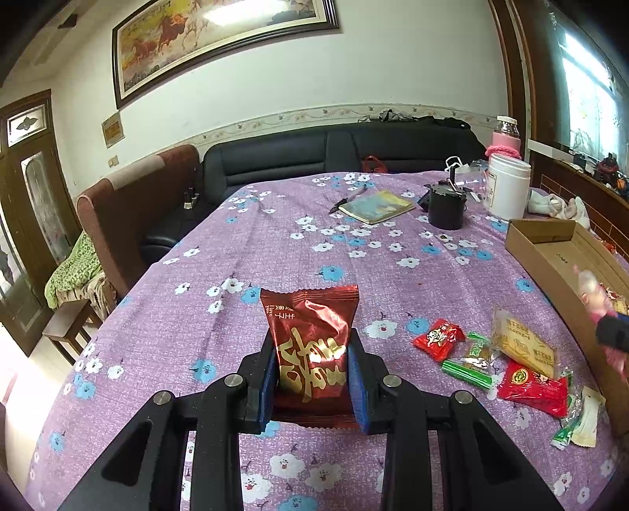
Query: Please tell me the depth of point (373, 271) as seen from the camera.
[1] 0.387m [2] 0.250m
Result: 2
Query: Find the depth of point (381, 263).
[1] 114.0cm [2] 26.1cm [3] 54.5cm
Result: 2
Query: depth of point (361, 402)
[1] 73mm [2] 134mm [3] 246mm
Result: 1
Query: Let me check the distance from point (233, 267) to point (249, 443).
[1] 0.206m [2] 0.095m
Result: 1
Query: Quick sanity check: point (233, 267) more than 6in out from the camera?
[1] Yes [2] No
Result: 1
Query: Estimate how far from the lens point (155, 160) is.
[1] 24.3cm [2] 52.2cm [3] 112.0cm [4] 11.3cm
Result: 3
